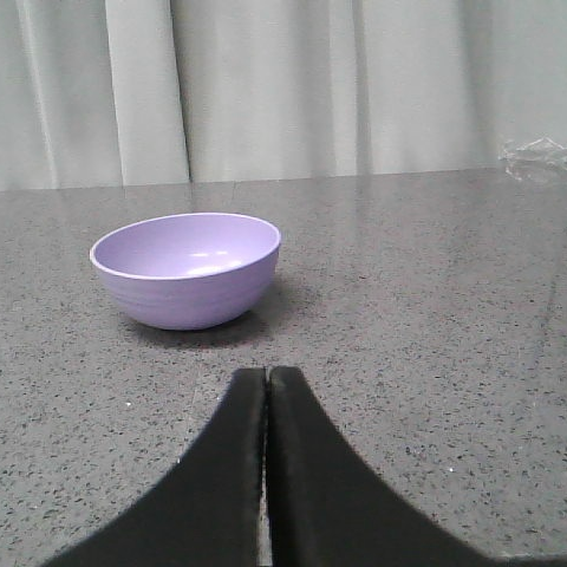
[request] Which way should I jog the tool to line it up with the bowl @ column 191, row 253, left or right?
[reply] Left
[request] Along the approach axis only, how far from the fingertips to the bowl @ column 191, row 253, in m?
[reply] 0.34 m
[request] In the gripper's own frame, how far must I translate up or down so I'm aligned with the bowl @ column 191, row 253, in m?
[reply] Down 0.09 m
